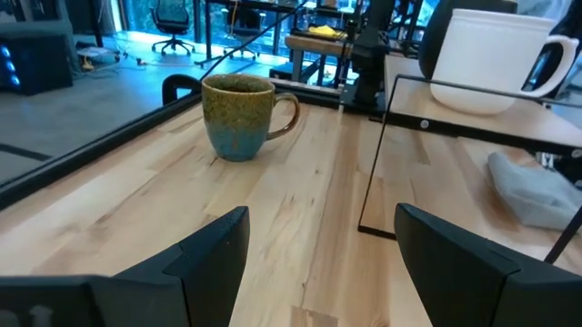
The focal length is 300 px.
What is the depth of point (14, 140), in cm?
203.6
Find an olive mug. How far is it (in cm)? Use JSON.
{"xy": [238, 115], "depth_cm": 40.0}
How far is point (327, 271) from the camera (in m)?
0.295
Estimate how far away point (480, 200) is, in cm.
44.9
